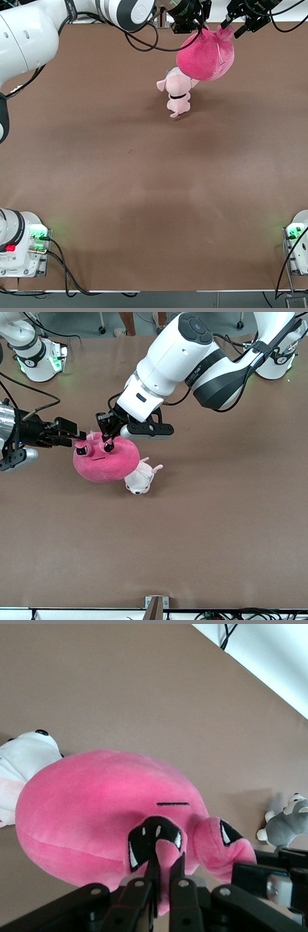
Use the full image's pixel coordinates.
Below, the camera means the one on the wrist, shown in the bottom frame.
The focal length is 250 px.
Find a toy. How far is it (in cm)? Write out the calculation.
Pixel: (104, 803)
Edge pixels: (22, 790), (234, 864)
Size in the image = sqrt((234 - 22)**2 + (864 - 790)**2) = 225 px
True size ~ 16.7 cm
Distance from the camera = focal length * true size / size in the image = 250 * 16.7 / 225 = 18.6 cm
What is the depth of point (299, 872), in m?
0.185
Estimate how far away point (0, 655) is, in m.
0.393
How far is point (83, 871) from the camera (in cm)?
16.8
